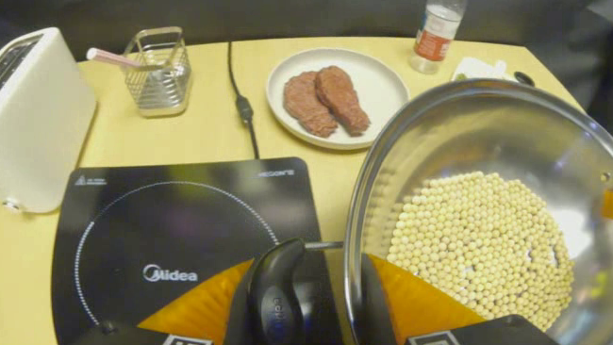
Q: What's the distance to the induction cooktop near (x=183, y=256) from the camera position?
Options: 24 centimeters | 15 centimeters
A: 24 centimeters
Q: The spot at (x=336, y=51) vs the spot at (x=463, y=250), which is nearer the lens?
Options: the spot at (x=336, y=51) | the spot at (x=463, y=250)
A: the spot at (x=463, y=250)
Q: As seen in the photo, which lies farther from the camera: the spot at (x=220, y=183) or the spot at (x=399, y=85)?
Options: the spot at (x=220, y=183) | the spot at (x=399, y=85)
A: the spot at (x=399, y=85)
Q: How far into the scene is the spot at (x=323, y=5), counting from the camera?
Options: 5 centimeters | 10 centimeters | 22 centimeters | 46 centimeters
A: 46 centimeters
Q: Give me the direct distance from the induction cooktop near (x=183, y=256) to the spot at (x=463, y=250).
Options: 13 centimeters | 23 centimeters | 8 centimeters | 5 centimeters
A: 23 centimeters
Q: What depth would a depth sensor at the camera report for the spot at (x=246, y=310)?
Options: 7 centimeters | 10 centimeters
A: 10 centimeters
